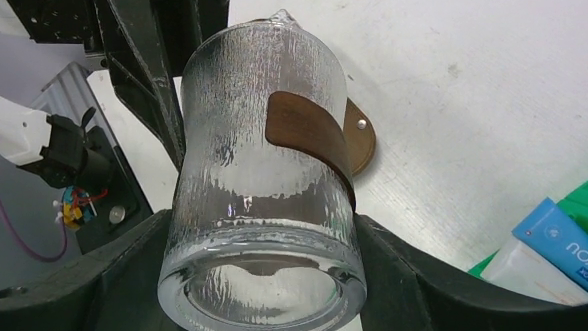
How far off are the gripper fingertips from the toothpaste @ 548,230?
About 323 millimeters.
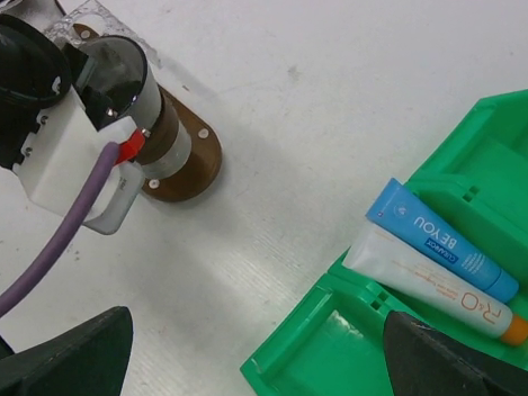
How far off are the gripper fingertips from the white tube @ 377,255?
About 265 millimeters.
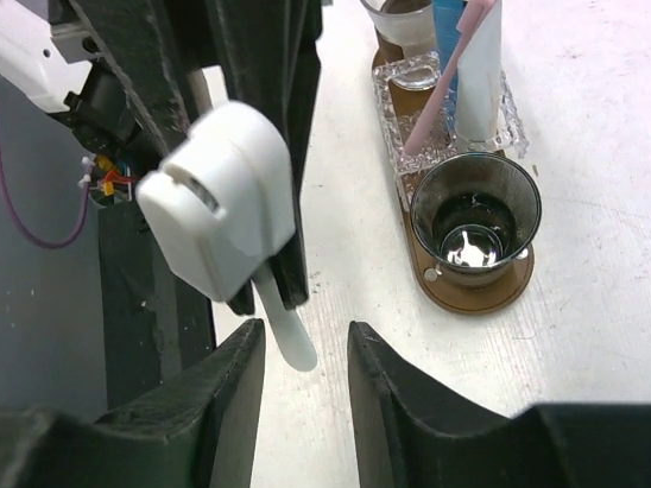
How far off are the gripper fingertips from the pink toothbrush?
About 236 millimeters.
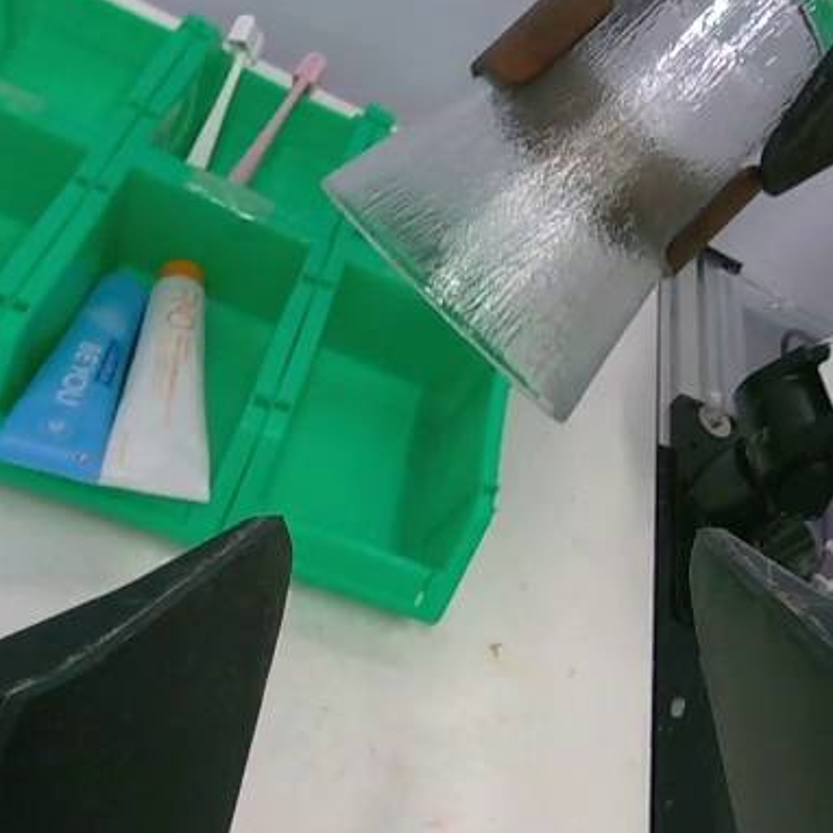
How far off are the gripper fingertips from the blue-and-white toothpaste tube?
About 304 millimeters.
